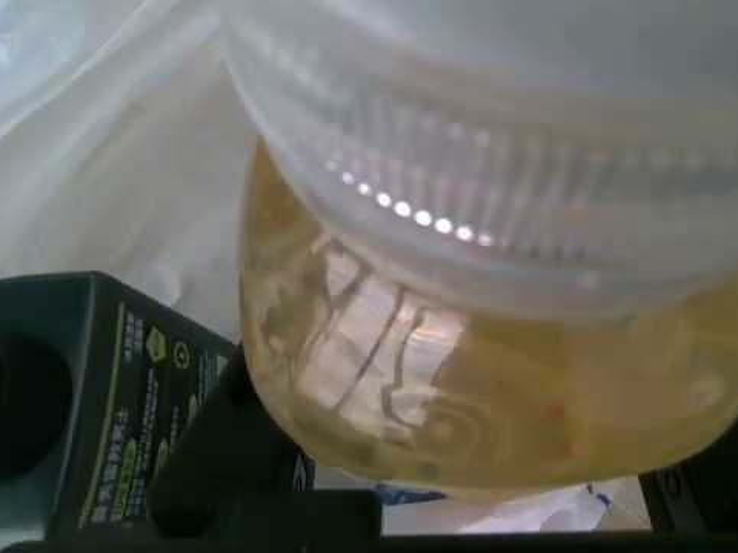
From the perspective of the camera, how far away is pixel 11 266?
0.206 metres

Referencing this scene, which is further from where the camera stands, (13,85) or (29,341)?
(13,85)

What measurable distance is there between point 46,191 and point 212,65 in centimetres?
8.0

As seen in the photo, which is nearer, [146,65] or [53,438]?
[53,438]

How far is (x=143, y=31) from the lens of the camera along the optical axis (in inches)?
7.39

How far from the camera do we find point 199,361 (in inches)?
6.16

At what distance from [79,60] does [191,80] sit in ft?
0.131

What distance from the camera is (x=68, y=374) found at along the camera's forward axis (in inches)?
4.33

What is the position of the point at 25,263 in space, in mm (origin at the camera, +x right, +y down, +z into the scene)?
(-134, -5, 208)

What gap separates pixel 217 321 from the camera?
0.208m

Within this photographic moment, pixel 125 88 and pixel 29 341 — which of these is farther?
pixel 125 88

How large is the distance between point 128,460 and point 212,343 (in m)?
0.053

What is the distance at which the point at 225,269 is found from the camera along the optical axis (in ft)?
0.707

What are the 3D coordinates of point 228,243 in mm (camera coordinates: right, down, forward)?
(-59, -14, 219)

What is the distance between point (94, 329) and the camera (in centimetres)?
11.5

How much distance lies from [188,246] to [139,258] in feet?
0.070

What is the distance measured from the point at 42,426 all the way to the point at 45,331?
0.022 m

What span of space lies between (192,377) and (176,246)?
0.288 feet

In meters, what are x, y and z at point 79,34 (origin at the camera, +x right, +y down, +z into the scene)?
(-0.099, -0.083, 0.181)

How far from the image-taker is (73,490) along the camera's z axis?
10.4 cm

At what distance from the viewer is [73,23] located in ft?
0.589

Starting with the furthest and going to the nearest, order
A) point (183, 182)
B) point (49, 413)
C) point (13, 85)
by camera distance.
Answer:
point (183, 182) → point (13, 85) → point (49, 413)

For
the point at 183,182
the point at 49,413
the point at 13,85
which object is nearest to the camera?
the point at 49,413
